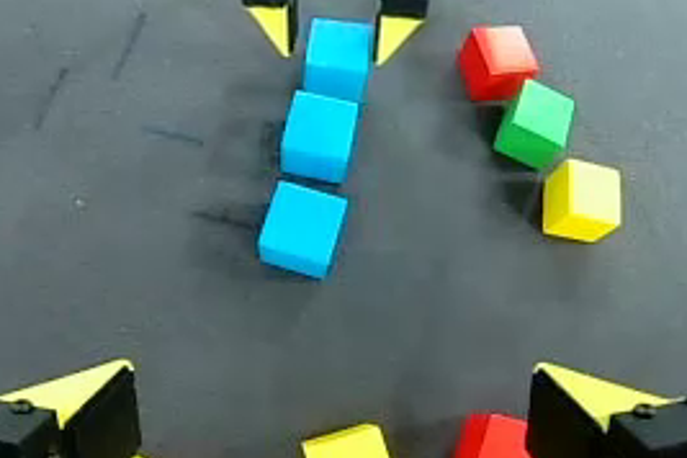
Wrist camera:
The answer for where the green cube at column 531, row 137 is vertically in the image relative to the blue cube at column 302, row 219 is up.
Horizontal move in the image needed to bring the green cube at column 531, row 137 to the blue cube at column 302, row 219: left.
